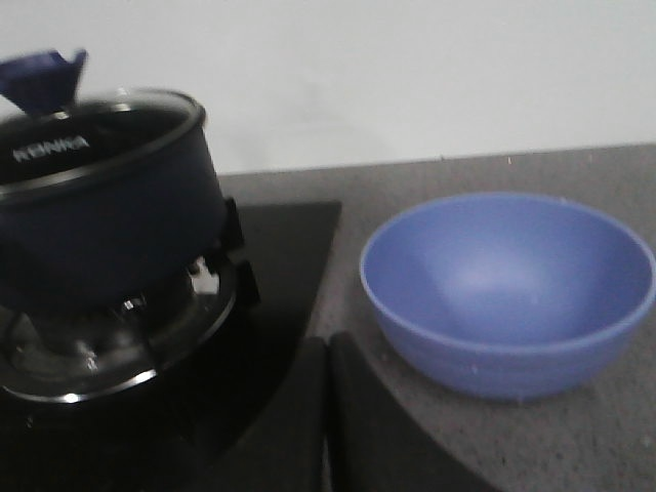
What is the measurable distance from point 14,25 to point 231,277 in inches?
16.15

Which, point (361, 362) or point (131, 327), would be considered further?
point (131, 327)

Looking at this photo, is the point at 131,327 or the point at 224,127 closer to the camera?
the point at 131,327

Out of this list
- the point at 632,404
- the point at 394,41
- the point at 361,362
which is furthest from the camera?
the point at 394,41

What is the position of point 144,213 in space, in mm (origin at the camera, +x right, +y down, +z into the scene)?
(-106, -12, 285)

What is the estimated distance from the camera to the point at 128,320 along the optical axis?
312 mm

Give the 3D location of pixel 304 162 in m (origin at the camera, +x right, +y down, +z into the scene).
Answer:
(-0.033, -0.088, 0.606)

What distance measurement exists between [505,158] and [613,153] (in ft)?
0.349

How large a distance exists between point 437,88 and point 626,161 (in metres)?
0.205

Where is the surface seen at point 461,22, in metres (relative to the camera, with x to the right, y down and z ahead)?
(0.131, -0.215, 0.508)

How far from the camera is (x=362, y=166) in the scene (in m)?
0.588

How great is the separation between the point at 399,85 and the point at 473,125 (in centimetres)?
9.5

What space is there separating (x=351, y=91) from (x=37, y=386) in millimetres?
402

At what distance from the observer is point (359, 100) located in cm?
55.8

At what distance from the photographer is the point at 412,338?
9.57 inches

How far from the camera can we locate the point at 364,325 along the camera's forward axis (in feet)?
1.164

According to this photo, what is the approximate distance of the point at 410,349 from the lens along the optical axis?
0.836 ft

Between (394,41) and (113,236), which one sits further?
(394,41)

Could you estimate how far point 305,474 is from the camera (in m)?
0.064

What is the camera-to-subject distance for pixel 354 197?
1.714 ft

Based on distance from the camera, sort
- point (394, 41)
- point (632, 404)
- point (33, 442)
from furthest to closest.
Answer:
point (394, 41) > point (33, 442) > point (632, 404)

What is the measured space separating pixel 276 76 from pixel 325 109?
0.064m

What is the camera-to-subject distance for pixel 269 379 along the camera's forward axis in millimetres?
316
